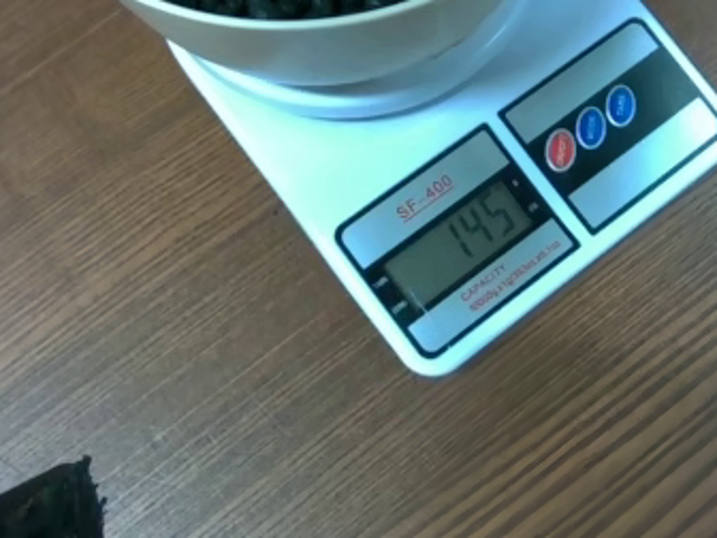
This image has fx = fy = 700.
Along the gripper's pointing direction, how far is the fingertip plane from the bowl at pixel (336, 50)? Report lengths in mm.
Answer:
116 mm
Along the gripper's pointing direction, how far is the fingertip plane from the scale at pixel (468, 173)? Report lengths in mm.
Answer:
163 mm
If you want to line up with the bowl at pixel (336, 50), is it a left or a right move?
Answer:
left
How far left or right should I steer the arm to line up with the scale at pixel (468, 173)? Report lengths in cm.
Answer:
right by 1 cm
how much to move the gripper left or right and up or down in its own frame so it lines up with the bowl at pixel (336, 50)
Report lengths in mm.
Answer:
left by 27 mm, up by 42 mm
